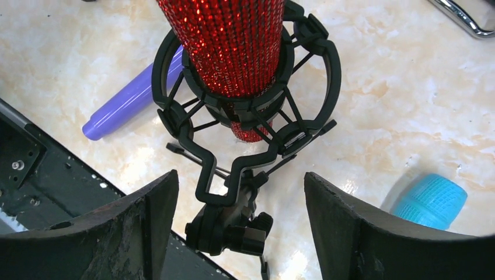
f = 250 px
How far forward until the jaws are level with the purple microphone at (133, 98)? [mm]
About 144 mm
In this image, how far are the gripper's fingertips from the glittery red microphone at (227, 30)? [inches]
About 3.6 in
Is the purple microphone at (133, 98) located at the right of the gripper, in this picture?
No
